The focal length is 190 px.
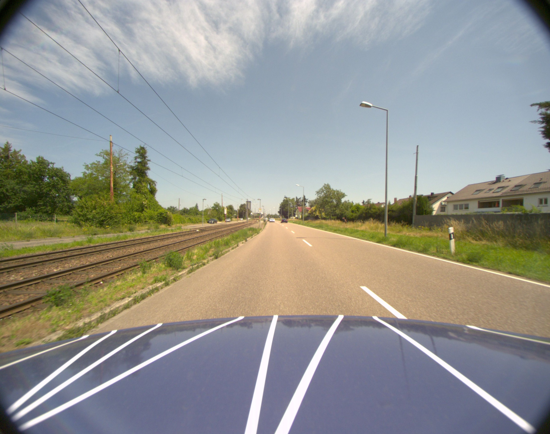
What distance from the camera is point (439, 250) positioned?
858 cm

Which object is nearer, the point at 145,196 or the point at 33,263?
the point at 33,263

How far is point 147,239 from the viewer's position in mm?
14489

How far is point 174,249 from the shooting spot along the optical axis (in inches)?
427

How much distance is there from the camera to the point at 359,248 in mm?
10109

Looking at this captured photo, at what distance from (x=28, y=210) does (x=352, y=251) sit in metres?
70.6

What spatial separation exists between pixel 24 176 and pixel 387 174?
225ft

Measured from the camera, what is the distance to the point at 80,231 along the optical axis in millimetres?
18448

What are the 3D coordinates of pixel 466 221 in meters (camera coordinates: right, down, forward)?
(17.02, 0.24, 17.24)

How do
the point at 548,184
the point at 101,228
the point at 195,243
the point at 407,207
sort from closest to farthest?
1. the point at 195,243
2. the point at 101,228
3. the point at 407,207
4. the point at 548,184

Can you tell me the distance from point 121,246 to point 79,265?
5.40m

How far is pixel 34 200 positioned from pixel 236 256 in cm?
6766

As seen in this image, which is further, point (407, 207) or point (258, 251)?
point (407, 207)

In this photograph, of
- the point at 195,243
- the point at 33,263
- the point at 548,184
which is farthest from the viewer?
the point at 548,184

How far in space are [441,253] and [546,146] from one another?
33.1 feet

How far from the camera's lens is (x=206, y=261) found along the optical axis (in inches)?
274

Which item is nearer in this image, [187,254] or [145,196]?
[187,254]

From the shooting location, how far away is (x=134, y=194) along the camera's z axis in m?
36.9

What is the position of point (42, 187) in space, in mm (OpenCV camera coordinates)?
(-50179, -6739, 41406)

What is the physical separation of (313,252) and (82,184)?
4473cm

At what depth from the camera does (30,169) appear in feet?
140

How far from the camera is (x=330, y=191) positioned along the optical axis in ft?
180

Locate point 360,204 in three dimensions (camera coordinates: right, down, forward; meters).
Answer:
(26.39, -4.54, 60.54)
